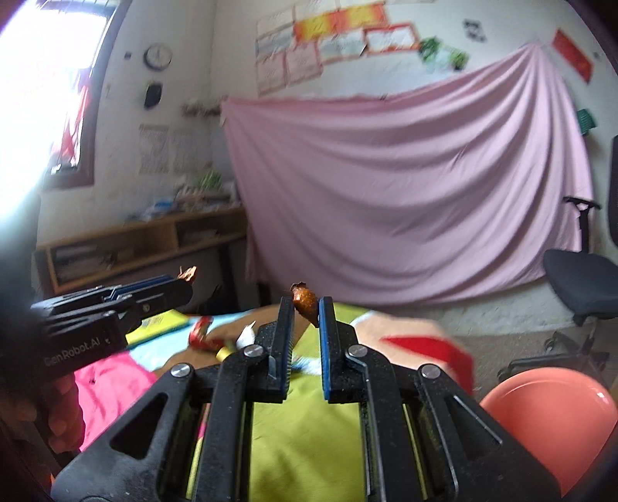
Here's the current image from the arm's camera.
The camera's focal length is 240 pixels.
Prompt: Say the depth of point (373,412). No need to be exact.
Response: 5cm.

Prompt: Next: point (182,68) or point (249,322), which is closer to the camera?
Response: Point (249,322).

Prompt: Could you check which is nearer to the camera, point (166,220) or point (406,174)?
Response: Point (166,220).

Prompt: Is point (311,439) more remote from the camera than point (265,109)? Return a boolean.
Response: False

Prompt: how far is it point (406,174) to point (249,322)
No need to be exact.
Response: 87cm.

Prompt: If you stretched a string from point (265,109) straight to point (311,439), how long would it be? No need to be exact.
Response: 132cm.

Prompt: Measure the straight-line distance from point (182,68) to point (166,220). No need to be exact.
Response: 117cm.

